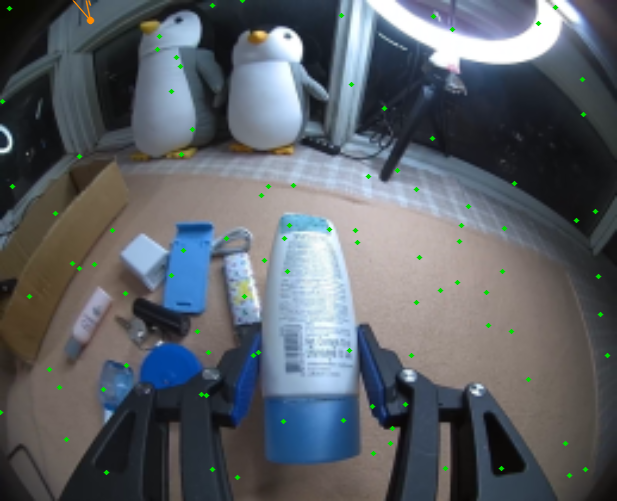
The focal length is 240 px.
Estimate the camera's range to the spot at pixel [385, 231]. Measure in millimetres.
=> 241 mm
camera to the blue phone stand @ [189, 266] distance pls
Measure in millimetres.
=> 176 mm
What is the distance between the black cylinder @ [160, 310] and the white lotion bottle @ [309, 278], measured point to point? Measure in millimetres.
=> 119 mm
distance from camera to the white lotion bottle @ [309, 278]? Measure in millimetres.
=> 115 mm
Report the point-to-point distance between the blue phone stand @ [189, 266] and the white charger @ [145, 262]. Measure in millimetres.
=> 42 mm
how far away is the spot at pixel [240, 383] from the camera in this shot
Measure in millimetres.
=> 73 mm
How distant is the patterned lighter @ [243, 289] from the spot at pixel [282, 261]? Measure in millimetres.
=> 65 mm
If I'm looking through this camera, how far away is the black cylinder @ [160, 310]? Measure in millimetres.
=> 150 mm
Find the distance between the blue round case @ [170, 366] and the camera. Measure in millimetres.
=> 128 mm
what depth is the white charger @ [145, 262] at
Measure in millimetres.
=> 165 mm
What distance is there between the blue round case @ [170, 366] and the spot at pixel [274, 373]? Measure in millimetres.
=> 89 mm
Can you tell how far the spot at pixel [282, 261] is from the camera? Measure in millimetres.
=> 122 mm
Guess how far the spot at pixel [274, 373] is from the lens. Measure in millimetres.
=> 90 mm
